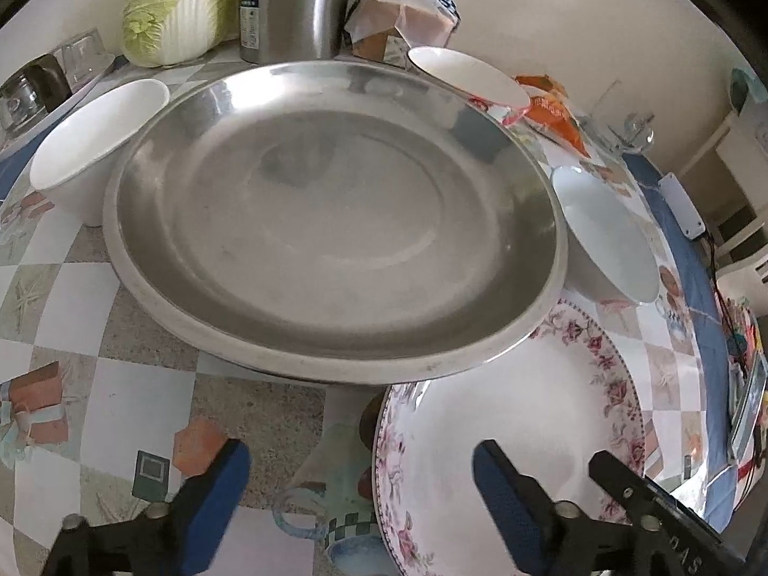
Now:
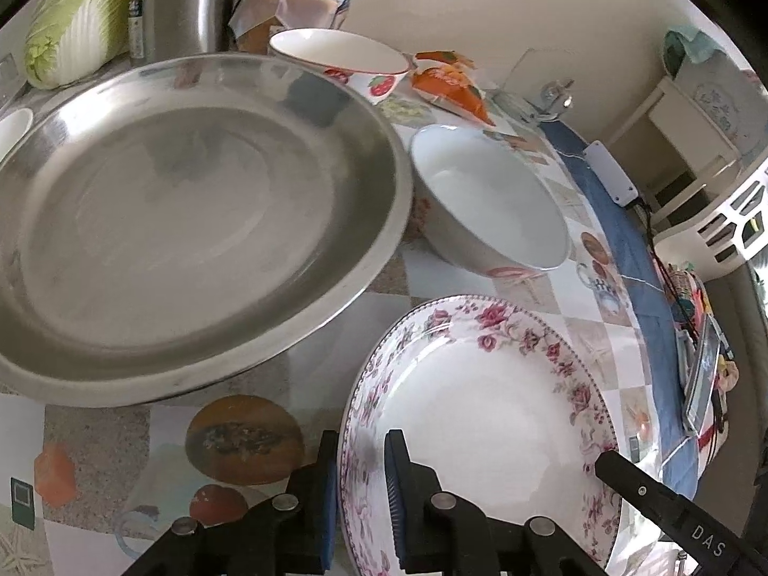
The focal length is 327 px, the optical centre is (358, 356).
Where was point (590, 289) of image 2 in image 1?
[664, 319]
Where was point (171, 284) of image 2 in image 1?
[370, 281]
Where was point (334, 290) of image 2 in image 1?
[530, 310]
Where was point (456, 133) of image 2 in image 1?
[576, 174]
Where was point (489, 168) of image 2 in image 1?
[598, 207]
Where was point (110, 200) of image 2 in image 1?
[283, 188]
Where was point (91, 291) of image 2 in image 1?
[282, 274]
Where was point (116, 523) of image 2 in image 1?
[276, 499]
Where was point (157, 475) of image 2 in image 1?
[329, 453]
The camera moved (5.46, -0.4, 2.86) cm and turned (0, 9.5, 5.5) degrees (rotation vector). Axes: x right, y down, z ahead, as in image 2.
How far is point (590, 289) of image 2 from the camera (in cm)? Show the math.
Same point in image 1: (664, 319)
Lens distortion: too large to triangulate
Depth: about 24.5 cm
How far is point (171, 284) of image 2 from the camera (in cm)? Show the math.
Same point in image 1: (370, 281)
Lens distortion: too large to triangulate
Depth: about 11.6 cm
